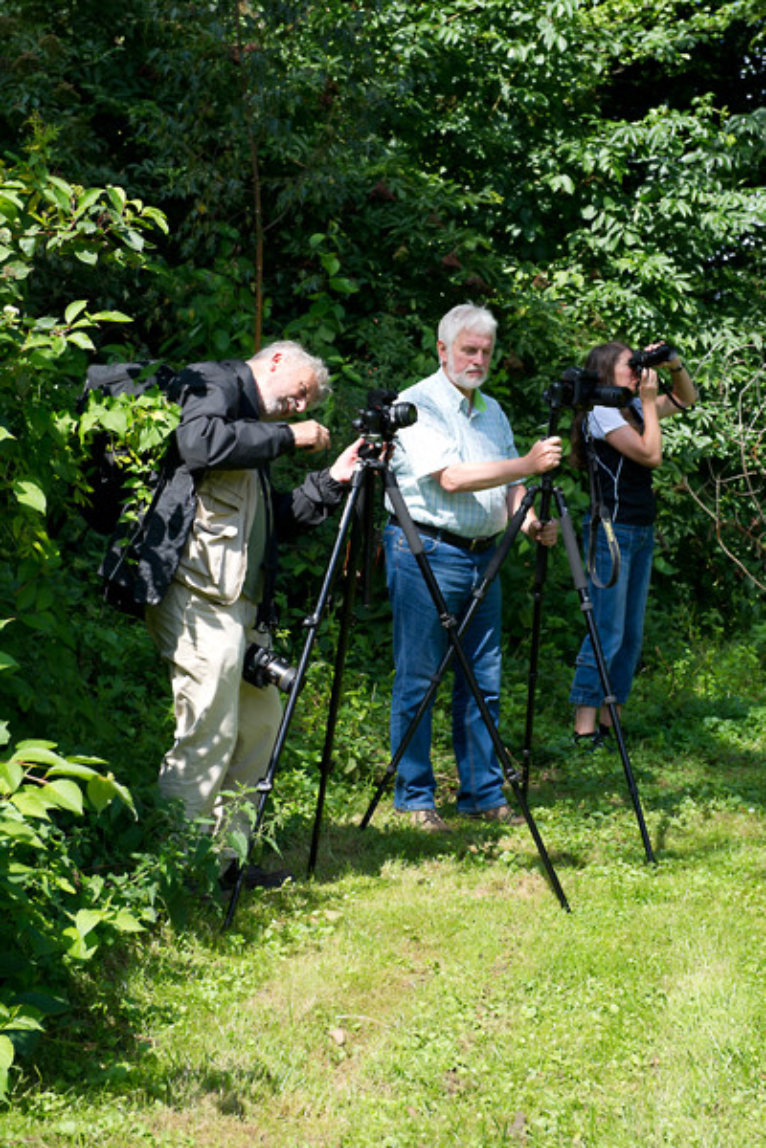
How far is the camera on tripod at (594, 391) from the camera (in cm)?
437.5
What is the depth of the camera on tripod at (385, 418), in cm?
378.9
